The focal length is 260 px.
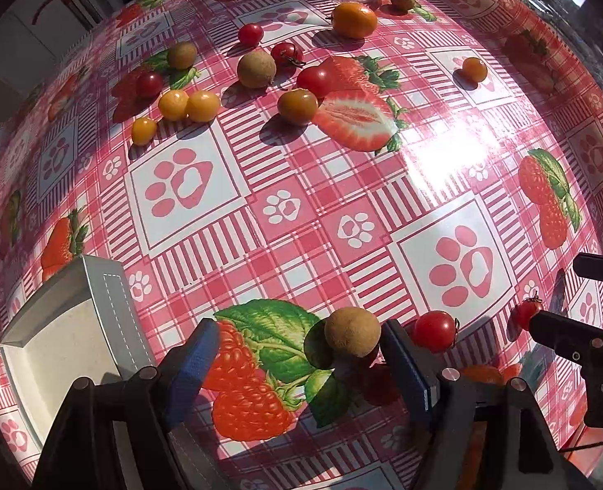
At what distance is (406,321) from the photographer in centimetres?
12.4

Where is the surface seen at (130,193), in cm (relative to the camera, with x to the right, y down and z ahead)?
(-11.6, -3.6, 14.3)

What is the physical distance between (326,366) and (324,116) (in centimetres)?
14.5

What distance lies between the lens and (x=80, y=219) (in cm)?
14.2

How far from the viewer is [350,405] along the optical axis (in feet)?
0.386

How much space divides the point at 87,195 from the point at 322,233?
18.1cm

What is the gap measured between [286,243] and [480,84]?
8.47 inches

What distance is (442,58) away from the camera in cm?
15.3

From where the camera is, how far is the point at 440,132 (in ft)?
0.460

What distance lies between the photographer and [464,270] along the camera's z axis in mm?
125

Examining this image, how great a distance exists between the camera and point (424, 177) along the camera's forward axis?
0.135m

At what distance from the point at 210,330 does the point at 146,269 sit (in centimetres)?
6.8

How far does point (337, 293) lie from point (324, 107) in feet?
0.374

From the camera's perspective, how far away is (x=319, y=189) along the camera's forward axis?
0.137 m

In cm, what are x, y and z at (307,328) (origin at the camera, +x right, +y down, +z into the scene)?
(0.3, 4.2, 12.6)

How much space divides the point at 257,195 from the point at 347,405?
126mm

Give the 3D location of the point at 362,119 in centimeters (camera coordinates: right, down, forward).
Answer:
(3.8, -7.8, 14.2)

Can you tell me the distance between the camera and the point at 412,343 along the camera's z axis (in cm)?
8.9
